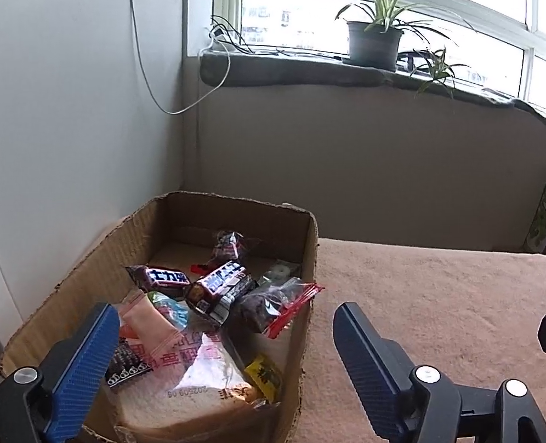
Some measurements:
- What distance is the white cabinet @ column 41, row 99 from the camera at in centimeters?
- 24.1 centimetres
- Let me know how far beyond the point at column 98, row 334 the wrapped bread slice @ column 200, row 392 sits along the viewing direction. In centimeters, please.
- 8.0 centimetres
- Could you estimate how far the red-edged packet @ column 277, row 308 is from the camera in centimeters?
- 22.3 centimetres
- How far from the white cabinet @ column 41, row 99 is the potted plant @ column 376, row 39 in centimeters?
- 74.5 centimetres
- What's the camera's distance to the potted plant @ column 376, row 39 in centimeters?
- 71.4 centimetres
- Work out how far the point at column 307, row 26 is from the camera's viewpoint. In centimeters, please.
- 132.7 centimetres
